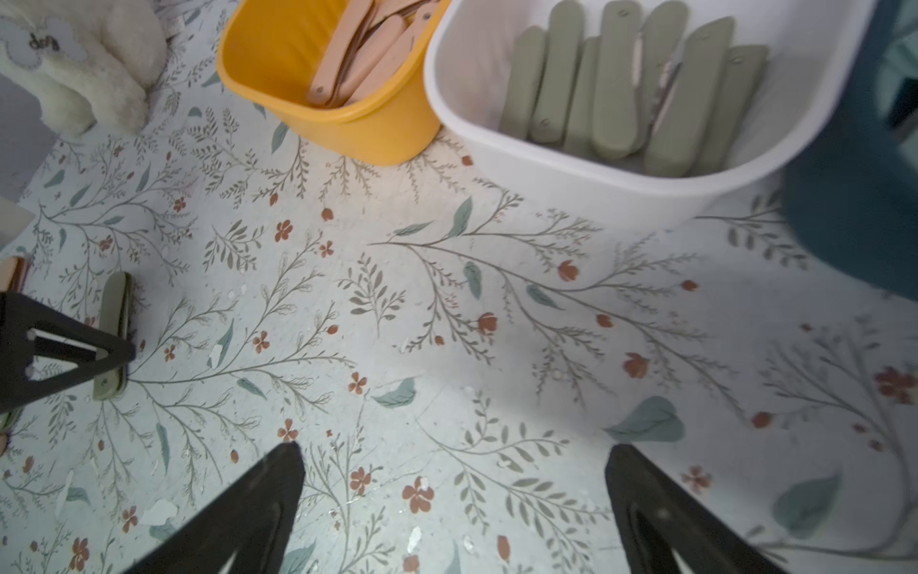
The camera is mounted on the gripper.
The alignment correction needed for the yellow tub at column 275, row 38 in the gripper's own frame is 5.6 in to the left and 5.3 in up.
The forward distance from the fingertips along the gripper's pointing direction to the yellow tub is 9.3 in.
